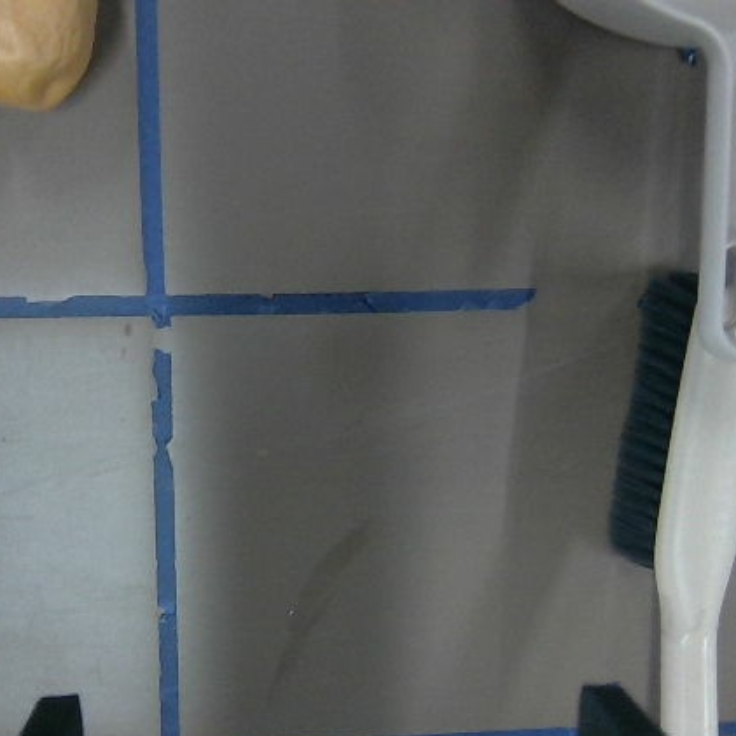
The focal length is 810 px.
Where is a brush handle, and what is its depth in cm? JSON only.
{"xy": [721, 397], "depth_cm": 37.2}
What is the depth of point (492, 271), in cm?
38.2
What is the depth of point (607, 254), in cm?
38.4
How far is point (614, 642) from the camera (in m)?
0.42
